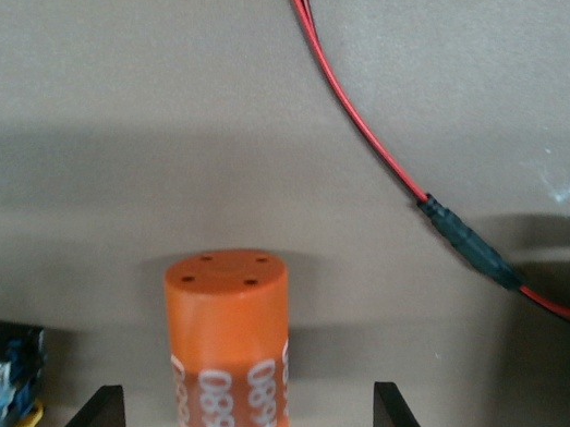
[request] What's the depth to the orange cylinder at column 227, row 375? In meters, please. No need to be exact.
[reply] 0.14
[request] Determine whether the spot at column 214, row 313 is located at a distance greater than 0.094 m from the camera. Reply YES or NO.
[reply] YES.
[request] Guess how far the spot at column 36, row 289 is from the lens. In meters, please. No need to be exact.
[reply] 0.17
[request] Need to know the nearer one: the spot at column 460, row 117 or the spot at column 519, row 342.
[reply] spot at column 460, row 117
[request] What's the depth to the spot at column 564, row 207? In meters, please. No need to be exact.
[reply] 0.18
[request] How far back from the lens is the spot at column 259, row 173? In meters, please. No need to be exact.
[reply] 0.17
